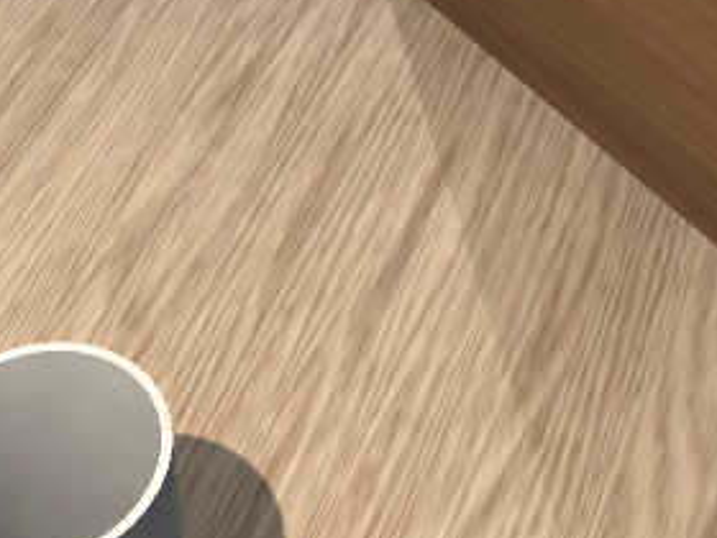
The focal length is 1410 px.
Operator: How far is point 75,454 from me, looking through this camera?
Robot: I'd estimate 17.5 inches.
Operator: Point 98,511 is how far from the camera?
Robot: Depth: 18.3 inches.
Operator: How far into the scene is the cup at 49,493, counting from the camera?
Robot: 17.8 inches, roughly.
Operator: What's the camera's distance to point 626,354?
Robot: Depth: 20.4 inches.
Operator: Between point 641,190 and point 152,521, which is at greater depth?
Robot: The farther one is point 641,190.
